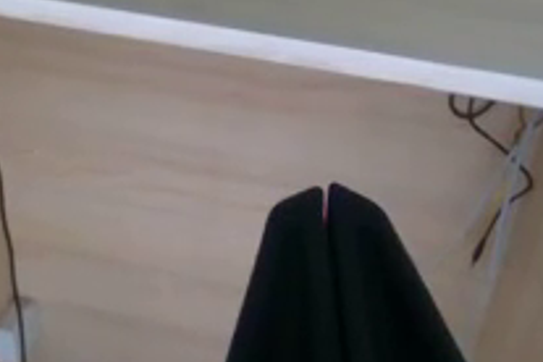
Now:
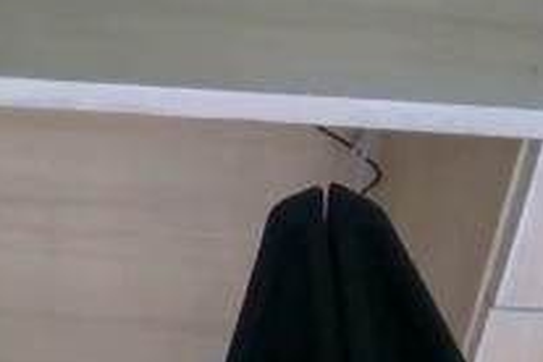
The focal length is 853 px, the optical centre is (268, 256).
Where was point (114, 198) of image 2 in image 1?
[272, 175]
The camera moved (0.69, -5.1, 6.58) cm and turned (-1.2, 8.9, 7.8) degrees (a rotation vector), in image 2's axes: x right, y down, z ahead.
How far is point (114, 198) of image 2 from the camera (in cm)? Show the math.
Match in image 1: (272, 175)
Lens distortion: small
Without the rotation = (272, 175) rotated by (1.2, -8.9, -7.8) degrees = (126, 165)
Parallax in y = 165 − 198 = -33 px
Pixels from centre = 165 − 256 = -91 px
Depth = (focal length × move down − pixels from centre × move ahead) ÷ parallax = (853 × (-5.1) − (-91) × 6.58) ÷ (-33) = (-4350.3 − (-598.78)) ÷ (-33) = -3751.52 ÷ (-33) = 113.7 cm
